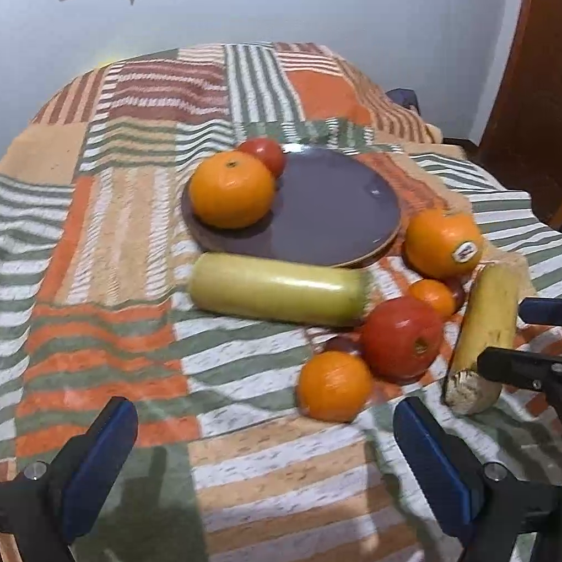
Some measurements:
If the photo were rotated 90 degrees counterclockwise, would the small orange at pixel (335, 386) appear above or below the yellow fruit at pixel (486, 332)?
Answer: below
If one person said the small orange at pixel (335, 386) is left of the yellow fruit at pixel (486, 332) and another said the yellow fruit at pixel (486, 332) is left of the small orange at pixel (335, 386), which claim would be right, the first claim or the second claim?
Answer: the first claim
